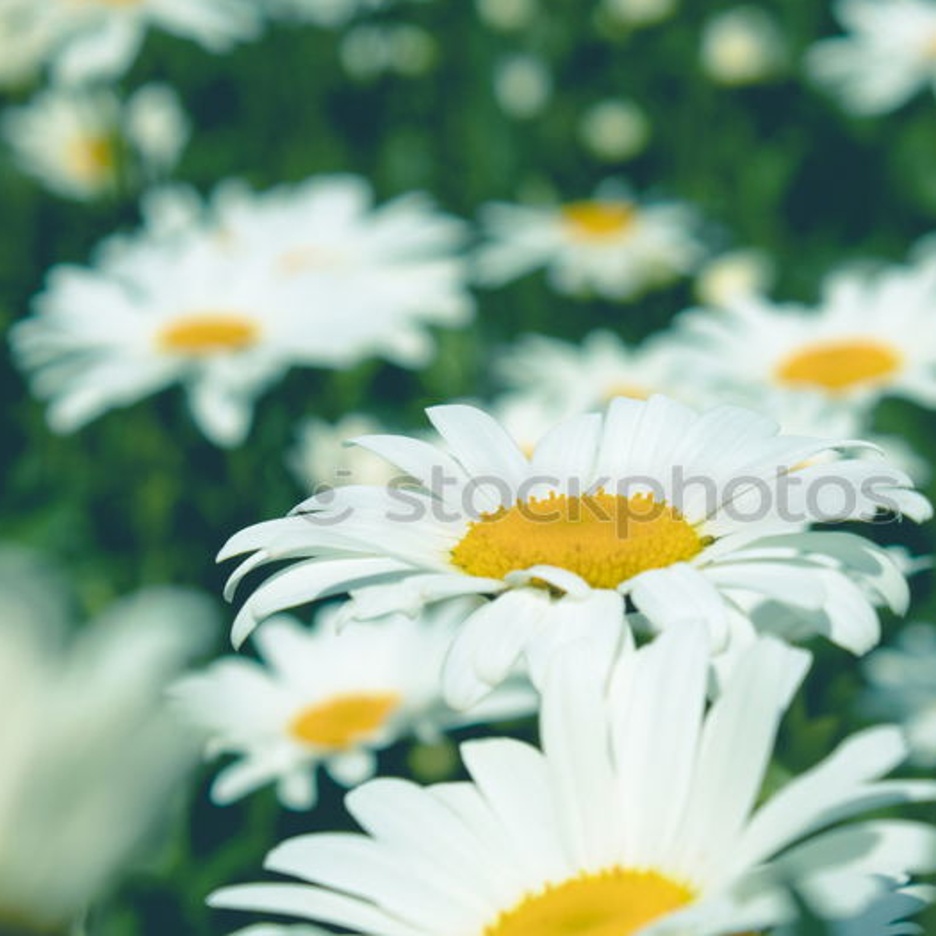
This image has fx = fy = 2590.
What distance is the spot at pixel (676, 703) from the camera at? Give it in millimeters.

196

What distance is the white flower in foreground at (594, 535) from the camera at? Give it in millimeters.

222

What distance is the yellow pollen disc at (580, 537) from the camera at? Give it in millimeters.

222

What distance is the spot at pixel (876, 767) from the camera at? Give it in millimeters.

182

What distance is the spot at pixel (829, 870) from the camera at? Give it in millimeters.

181

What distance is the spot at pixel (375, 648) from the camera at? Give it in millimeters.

315

